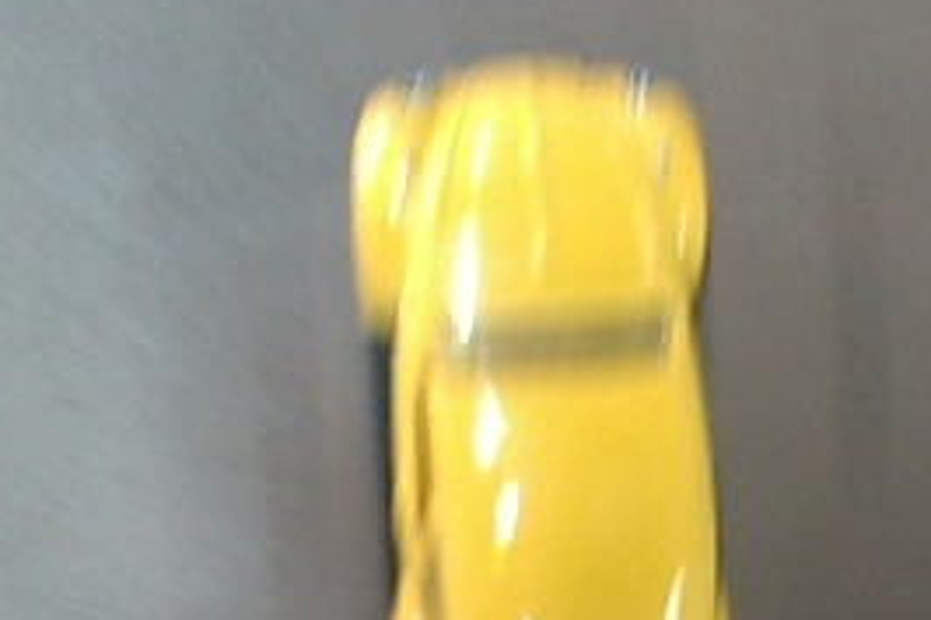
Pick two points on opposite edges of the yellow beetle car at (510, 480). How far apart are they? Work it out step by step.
True size ≈ 3.9 cm
Edge pixels: (388, 487), (713, 469)
Apparent size = √((713 - 388)² + (487 - 469)²) = 325 px
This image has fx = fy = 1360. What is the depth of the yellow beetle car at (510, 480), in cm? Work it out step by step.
Depth = focal length × true size / apparent size = 1360 × 3.9 / 325 = 16.3 cm
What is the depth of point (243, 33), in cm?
18.7
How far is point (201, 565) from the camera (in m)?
0.190
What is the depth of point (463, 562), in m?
0.154
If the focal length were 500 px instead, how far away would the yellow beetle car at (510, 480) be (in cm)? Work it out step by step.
Depth = focal length × true size / apparent size = 500 × 3.9 / 325 = 6.0 cm
